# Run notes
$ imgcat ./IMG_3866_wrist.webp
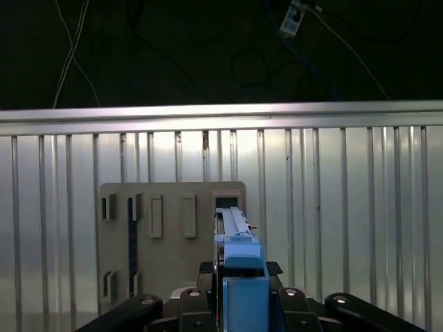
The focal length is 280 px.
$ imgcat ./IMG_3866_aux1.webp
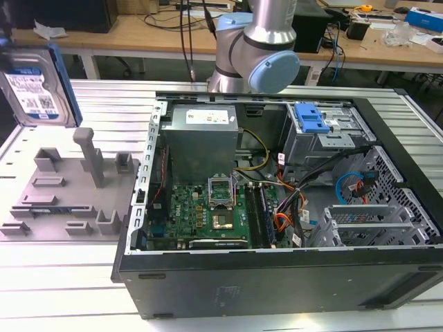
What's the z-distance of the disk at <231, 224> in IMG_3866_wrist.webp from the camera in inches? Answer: Estimated at 7.6 inches.
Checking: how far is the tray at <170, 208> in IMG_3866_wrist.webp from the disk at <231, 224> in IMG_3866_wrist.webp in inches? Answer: Close to 8.3 inches.
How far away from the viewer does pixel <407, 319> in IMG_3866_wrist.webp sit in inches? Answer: Depth: 15.5 inches.
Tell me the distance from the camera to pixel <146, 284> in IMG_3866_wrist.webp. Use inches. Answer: Maybe 15.3 inches.
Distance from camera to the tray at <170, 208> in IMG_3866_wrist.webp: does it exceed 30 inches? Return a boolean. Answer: False
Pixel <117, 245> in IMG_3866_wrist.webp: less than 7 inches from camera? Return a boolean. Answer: False
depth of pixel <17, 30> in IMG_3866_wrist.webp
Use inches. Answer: Roughly 48.7 inches from the viewpoint.
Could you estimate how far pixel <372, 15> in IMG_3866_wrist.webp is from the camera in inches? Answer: Its depth is about 48.0 inches.
